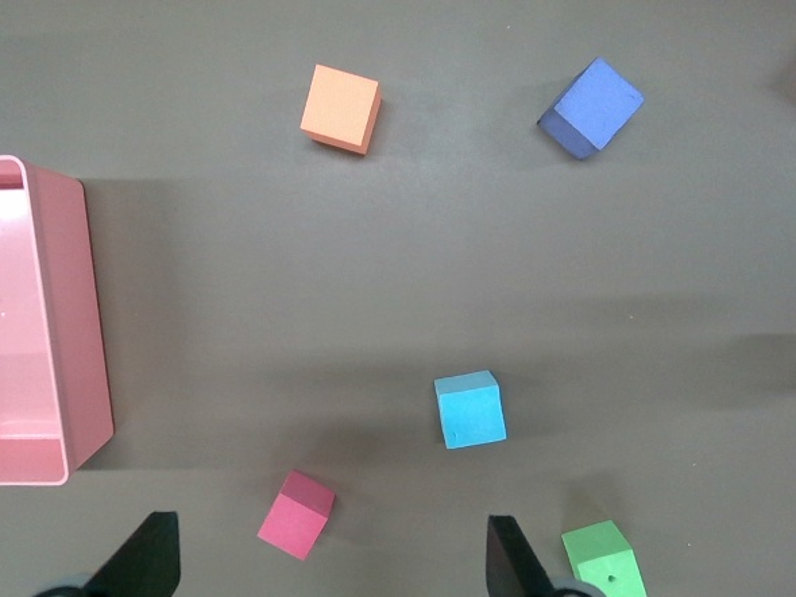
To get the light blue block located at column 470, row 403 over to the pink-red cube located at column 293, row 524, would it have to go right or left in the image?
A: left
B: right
A
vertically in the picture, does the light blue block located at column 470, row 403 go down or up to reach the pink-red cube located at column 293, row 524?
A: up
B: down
B
